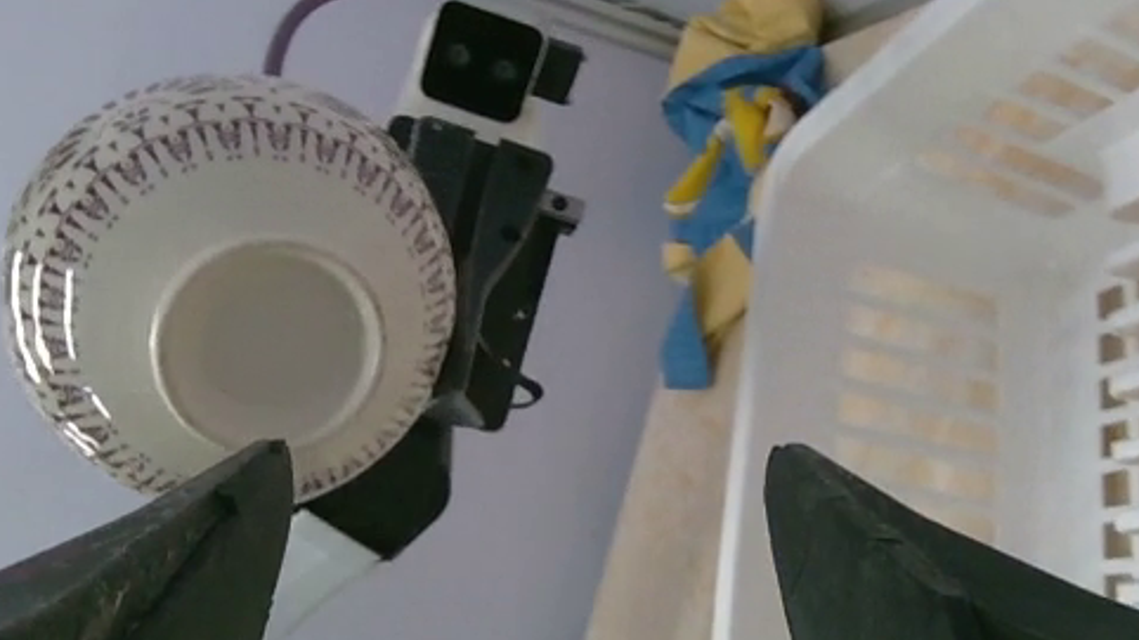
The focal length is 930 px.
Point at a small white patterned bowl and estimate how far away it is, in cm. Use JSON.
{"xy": [232, 268], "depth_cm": 18.6}
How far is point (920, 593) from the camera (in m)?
0.09
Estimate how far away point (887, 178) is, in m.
0.40
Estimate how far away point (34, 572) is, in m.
0.09
